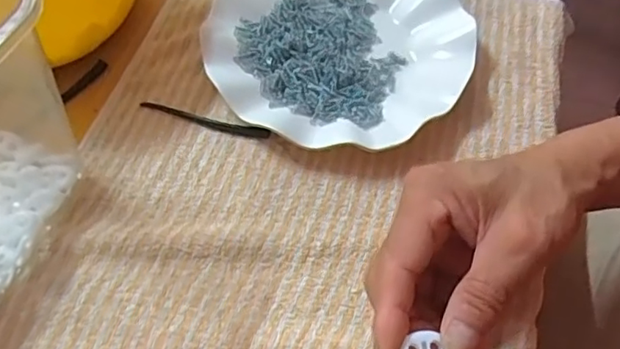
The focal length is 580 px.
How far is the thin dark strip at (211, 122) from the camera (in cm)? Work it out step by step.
Opposite edges: (140, 107), (270, 136)
True span ≈ 8.7 cm
Span in pixels = √((270 - 140)² + (136 - 107)²) = 133 px
Distance from the camera = focal length · true span / span in pixels = 580 · 8.7 / 133 = 37.9 cm
